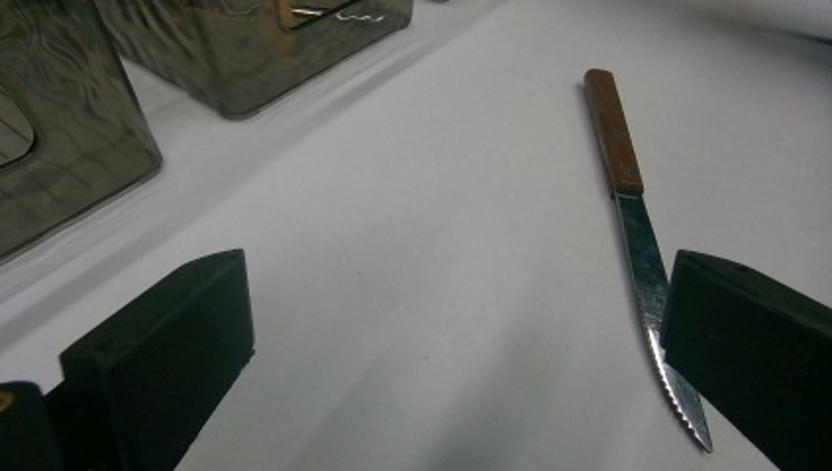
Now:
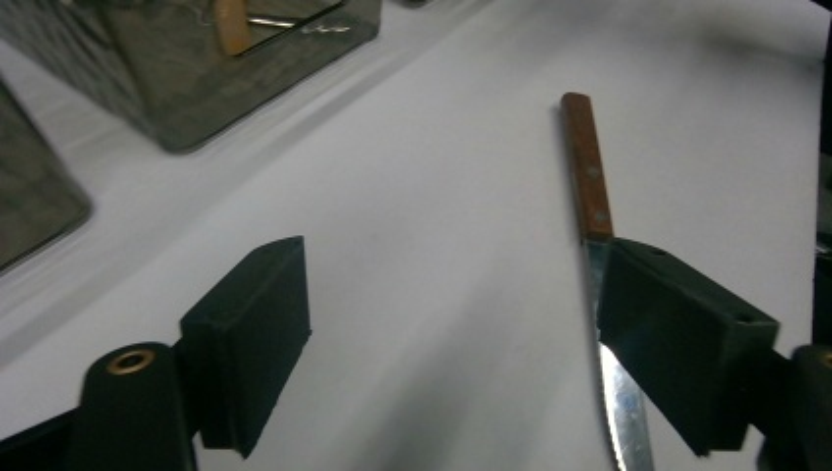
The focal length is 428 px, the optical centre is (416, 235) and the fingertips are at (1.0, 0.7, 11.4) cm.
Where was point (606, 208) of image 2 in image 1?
[634, 164]
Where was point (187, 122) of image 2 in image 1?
[244, 92]
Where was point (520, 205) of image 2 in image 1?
[552, 165]
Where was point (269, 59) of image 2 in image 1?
[314, 41]
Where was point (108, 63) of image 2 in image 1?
[181, 31]
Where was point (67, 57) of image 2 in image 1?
[139, 33]
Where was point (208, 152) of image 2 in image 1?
[262, 118]
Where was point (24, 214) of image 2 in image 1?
[105, 165]
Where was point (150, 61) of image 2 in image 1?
[220, 28]
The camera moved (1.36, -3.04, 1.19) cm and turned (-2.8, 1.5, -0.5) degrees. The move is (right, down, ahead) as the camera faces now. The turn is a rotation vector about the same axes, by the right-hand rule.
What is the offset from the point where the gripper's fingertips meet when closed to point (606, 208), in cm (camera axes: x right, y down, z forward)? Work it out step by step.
Match in image 1: (634, 164)
Lens distortion: small
Corrected for the turn = (634, 164) rotated by (2.8, -1.5, 0.5) degrees = (623, 145)
Parallax in y = 145 - 208 = -63 px
Pixels from centre = 145 - 235 = -90 px
Depth = (focal length * move down - pixels from centre * move ahead) / parallax = (428 * (-3.04) - (-90) * 1.19) / (-63) = (-1301.12 - (-107.1)) / (-63) = -1194.02 / (-63) = 19.0 cm
Right of the camera = (x - centre x) * depth / focal length = (606 - 416) * 19.0 / 428 = 8.4 cm
Down from the camera = (y - centre y) * depth / focal length = (208 - 235) * 19.0 / 428 = -1.2 cm
Offset = (right, down, depth) - fingertips = (8.4, -1.2, 19.0) - (1.0, 0.7, 11.4) = (7.4, -1.9, 7.6) cm
If I closed now, would that point be between the fingertips? no
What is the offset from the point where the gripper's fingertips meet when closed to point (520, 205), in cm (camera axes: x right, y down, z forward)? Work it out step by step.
Match in image 1: (552, 165)
Lens distortion: small
Corrected for the turn = (552, 165) rotated by (2.8, -1.5, 0.5) degrees = (542, 145)
Parallax in y = 145 - 205 = -60 px
Pixels from centre = 145 - 235 = -90 px
Depth = (focal length * move down - pixels from centre * move ahead) / parallax = (428 * (-3.04) - (-90) * 1.19) / (-60) = (-1301.12 - (-107.1)) / (-60) = -1194.02 / (-60) = 19.9 cm
Right of the camera = (x - centre x) * depth / focal length = (520 - 416) * 19.9 / 428 = 4.8 cm
Down from the camera = (y - centre y) * depth / focal length = (205 - 235) * 19.9 / 428 = -1.4 cm
Offset = (right, down, depth) - fingertips = (4.8, -1.4, 19.9) - (1.0, 0.7, 11.4) = (3.8, -2.1, 8.5) cm
If I closed now, would that point be between the fingertips? no
